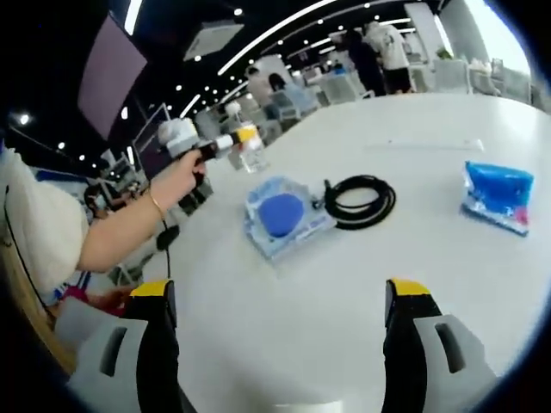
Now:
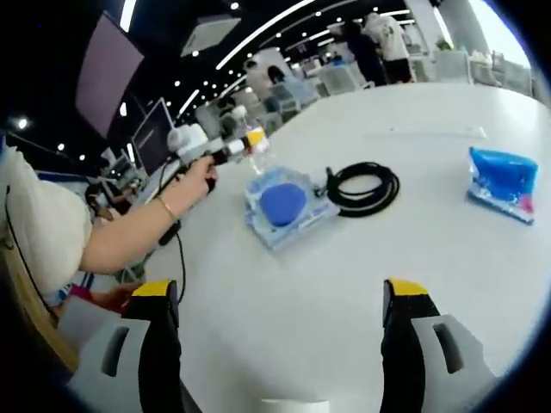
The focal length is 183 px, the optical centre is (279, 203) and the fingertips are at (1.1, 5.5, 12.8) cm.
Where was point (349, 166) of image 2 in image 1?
[346, 179]
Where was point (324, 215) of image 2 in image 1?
[321, 227]
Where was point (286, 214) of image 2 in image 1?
[284, 225]
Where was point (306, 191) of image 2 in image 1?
[304, 202]
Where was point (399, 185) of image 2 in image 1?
[395, 198]
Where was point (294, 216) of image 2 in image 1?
[292, 227]
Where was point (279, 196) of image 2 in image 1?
[277, 206]
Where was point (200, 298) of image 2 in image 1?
[196, 302]
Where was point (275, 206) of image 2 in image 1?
[274, 216]
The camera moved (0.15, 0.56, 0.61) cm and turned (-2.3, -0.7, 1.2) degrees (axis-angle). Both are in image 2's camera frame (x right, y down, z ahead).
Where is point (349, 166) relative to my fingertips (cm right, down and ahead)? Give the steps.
Match in image 1: (346, 179)
Lens distortion: small
With the camera's turn undone = (346, 179) rotated by (2.3, 0.7, -1.2) degrees = (348, 170)
Disparity in y = 170 − 166 = 4 px, too small to triangulate
Depth ≈ 28.2 cm
Right of the camera ≈ 11.5 cm
Down from the camera ≈ -6.0 cm
Offset = (right, down, depth) − fingertips = (11.5, -6.0, 28.2) − (1.1, 5.5, 12.8) = (10.4, -11.5, 15.4) cm
Between the fingers? no
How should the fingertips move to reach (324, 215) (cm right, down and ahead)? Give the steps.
Match in image 1: (321, 227)
Lens distortion: small
With the camera's turn undone = (321, 227) rotated by (2.3, 0.7, -1.2) degrees = (324, 219)
Disparity in y = 219 − 215 = 4 px, too small to triangulate
Depth ≈ 22.5 cm
Right of the camera ≈ 5.7 cm
Down from the camera ≈ 1.6 cm
Offset = (right, down, depth) − fingertips = (5.7, 1.6, 22.5) − (1.1, 5.5, 12.8) = (4.6, -3.9, 9.7) cm
Between the fingers? no
